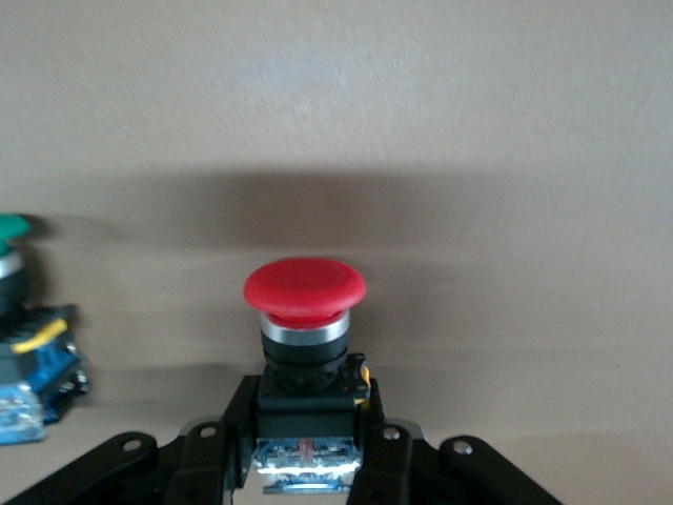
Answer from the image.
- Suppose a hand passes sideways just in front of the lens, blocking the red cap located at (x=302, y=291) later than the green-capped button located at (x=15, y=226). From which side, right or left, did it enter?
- left
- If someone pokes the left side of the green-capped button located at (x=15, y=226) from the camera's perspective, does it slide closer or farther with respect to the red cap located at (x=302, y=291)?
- closer
